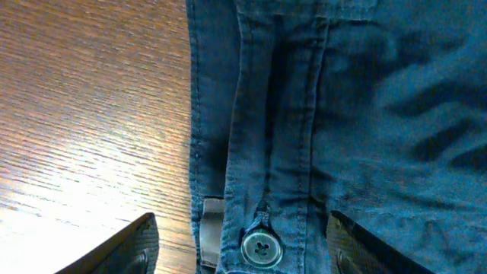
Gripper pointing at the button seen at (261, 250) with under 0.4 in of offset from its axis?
Nope.
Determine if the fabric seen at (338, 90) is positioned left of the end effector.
Nope.
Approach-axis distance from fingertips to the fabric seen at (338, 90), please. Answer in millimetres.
Approx. 22 mm.
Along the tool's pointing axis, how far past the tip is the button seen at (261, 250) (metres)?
Approx. 0.005 m.
